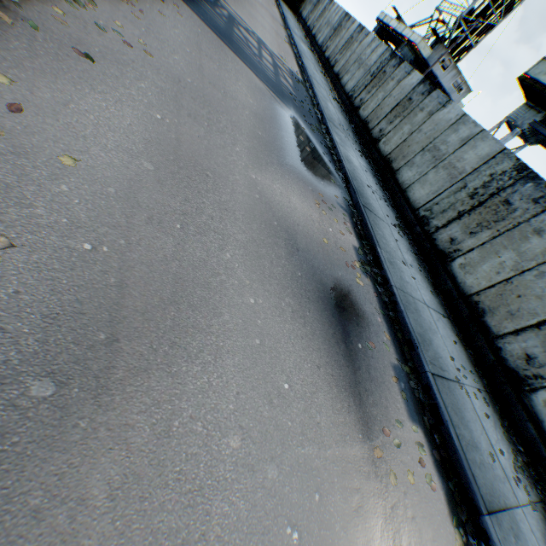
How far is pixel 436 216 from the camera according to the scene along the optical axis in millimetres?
9016

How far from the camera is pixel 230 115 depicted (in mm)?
5695

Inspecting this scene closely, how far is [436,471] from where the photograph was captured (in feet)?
12.4

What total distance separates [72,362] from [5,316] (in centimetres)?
50

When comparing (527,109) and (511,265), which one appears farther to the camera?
(527,109)

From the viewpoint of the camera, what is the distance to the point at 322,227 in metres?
5.70

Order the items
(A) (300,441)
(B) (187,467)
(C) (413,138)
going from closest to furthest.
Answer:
1. (B) (187,467)
2. (A) (300,441)
3. (C) (413,138)

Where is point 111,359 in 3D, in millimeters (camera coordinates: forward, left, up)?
(1997, 1183, -633)

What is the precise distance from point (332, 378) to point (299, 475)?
1.20m

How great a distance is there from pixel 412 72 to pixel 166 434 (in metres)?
16.5

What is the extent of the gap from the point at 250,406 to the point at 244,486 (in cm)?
58

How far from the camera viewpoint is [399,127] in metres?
11.9

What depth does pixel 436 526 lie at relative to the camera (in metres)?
3.22

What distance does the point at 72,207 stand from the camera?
2424 mm

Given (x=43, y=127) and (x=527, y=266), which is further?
(x=527, y=266)

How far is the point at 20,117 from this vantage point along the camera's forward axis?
256cm

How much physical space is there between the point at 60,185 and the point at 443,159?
11.1m

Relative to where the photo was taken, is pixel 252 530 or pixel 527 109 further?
pixel 527 109

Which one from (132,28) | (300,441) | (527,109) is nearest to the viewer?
(300,441)

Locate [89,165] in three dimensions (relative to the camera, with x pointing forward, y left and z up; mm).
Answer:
(2773, 1868, 1096)

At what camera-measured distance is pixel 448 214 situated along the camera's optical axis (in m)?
8.71

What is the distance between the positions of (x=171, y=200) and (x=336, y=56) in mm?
22982

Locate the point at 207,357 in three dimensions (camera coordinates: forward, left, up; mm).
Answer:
(2494, 596, -768)
